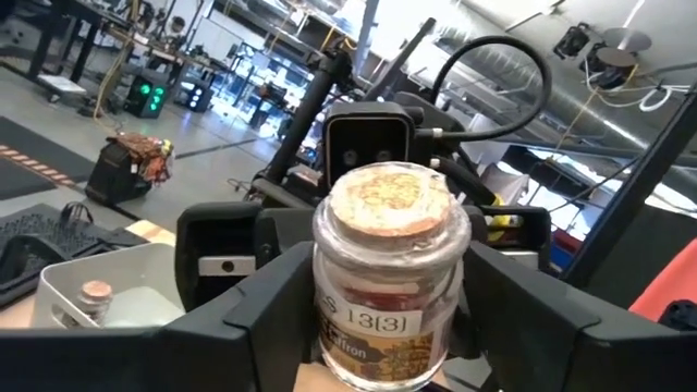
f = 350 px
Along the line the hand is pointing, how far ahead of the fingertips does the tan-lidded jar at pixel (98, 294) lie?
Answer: 25.3cm along the approach axis.
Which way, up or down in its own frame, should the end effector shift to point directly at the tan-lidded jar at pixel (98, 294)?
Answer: It's down.
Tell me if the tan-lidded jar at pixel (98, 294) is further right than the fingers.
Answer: No
